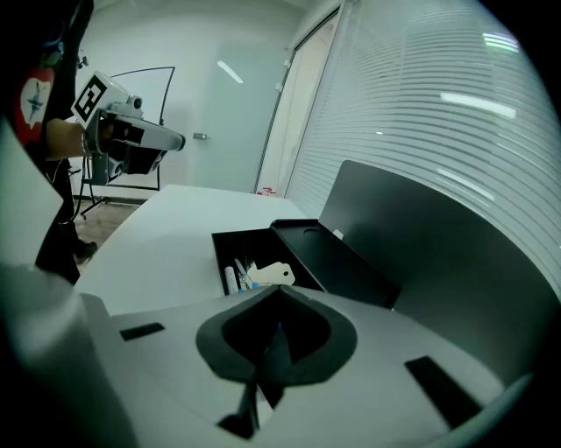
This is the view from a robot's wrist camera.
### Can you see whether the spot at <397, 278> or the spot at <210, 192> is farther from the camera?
the spot at <210, 192>

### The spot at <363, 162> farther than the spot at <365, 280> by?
roughly 0.146 m

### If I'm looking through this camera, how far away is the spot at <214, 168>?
roughly 1.479 m

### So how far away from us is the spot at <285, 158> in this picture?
roughly 1.711 m

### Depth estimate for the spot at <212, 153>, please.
roughly 1.389 m

